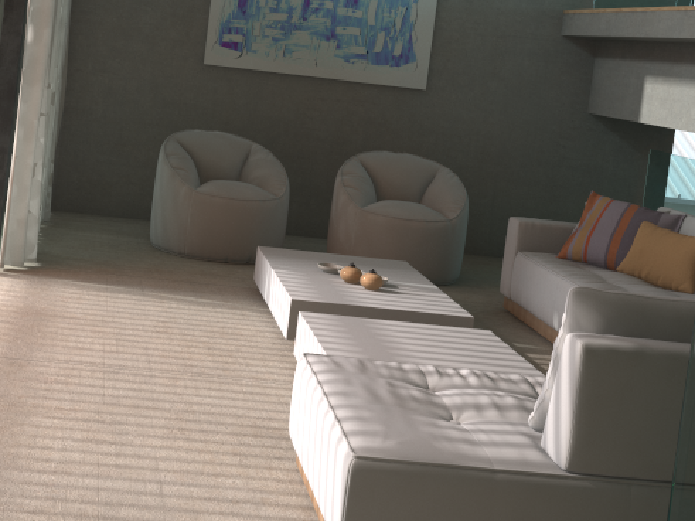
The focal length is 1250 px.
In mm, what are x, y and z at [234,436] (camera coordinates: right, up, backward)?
(-420, -641, -4700)

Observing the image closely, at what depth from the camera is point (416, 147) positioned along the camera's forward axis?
31.9ft

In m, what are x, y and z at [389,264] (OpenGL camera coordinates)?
(0.24, -0.01, -7.45)

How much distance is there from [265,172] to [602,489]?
5.19 meters

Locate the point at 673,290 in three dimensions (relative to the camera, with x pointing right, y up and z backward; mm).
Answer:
(1743, -147, -7048)

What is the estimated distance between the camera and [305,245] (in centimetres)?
929

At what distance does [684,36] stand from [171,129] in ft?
12.3

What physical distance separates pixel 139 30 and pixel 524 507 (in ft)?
21.0

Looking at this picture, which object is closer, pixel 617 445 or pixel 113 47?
pixel 617 445

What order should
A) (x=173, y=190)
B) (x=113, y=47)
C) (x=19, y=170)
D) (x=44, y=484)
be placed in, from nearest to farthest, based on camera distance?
(x=44, y=484) < (x=19, y=170) < (x=173, y=190) < (x=113, y=47)

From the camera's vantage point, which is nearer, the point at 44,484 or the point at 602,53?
the point at 44,484

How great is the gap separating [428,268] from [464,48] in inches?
86.6

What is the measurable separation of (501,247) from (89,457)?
6150 millimetres

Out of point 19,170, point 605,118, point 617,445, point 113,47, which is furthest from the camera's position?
point 605,118

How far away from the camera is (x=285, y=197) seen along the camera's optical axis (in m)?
8.38

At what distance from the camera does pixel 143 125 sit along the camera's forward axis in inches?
367

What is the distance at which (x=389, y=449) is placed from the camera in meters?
3.57

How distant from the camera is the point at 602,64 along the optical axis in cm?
970

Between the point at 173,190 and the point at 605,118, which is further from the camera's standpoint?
the point at 605,118

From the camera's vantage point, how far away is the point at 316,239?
9.64 meters

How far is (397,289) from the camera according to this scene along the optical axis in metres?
6.68

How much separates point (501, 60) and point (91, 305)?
4500 mm

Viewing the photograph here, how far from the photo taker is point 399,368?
4.36m
